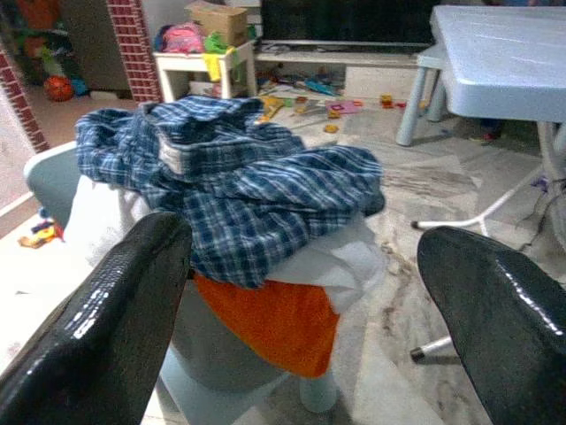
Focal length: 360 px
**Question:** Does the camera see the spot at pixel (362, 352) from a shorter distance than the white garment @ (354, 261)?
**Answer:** No.

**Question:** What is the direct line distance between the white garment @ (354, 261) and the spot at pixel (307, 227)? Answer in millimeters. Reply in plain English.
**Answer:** Going straight from the white garment @ (354, 261) to the spot at pixel (307, 227) covers 58 millimeters.

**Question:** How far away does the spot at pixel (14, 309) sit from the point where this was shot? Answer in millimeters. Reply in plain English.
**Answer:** The spot at pixel (14, 309) sits 1050 millimeters from the camera.

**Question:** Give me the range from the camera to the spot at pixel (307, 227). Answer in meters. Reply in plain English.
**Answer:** The spot at pixel (307, 227) is at a depth of 0.303 meters.

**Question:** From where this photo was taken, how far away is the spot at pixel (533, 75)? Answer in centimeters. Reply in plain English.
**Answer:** Seen from the camera, the spot at pixel (533, 75) lies at a depth of 43.8 centimeters.

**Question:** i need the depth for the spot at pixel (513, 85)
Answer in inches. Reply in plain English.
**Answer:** From the viewpoint of this photo, the spot at pixel (513, 85) is 16.0 inches away.

